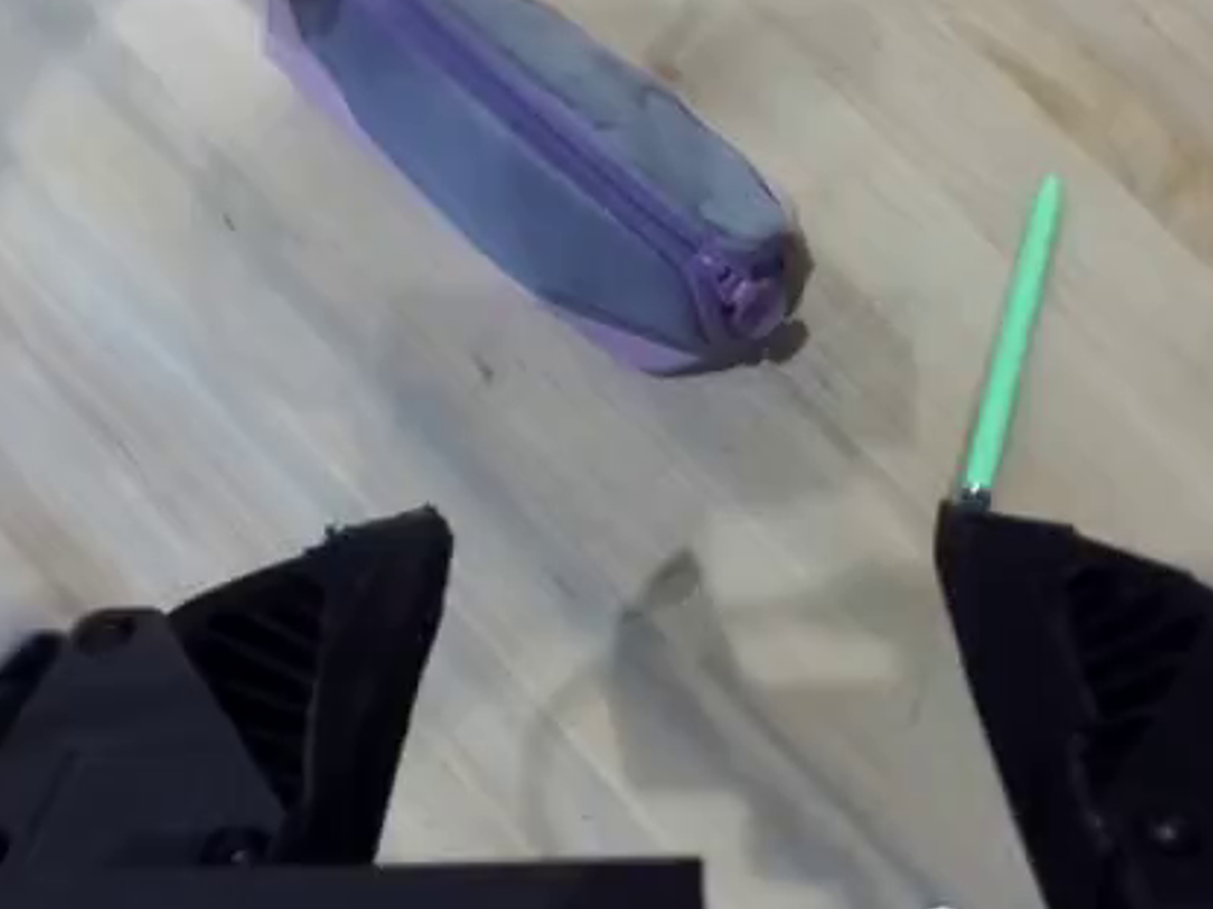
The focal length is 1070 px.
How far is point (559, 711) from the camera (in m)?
0.396
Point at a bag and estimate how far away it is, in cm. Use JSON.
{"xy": [533, 138], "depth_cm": 31.1}
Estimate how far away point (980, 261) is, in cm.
38.2
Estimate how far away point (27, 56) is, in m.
0.440
